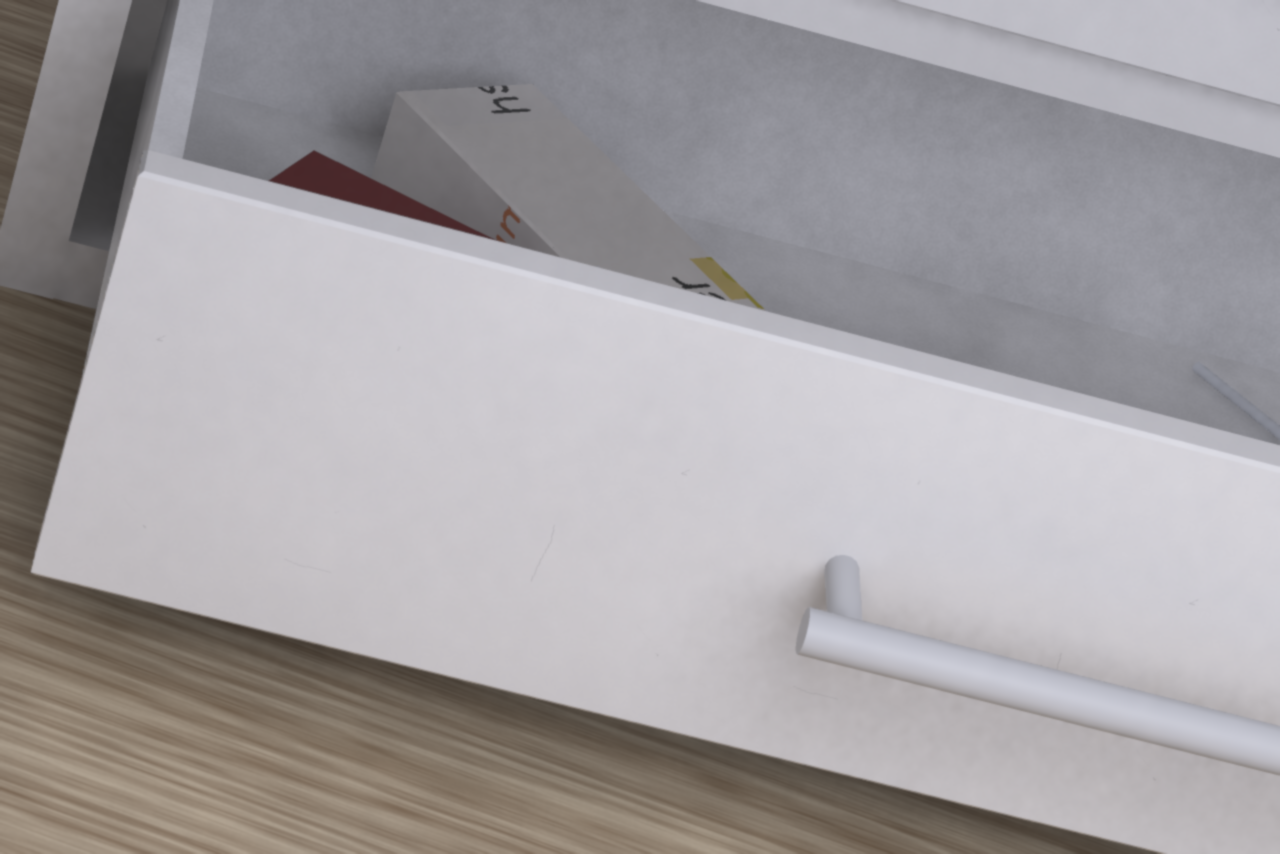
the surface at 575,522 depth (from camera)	1080 mm
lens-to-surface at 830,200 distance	1326 mm
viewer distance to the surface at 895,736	1109 mm
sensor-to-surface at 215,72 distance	1307 mm
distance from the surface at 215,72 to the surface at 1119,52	267 mm
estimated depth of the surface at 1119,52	1181 mm
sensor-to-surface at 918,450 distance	1070 mm
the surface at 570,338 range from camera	1056 mm
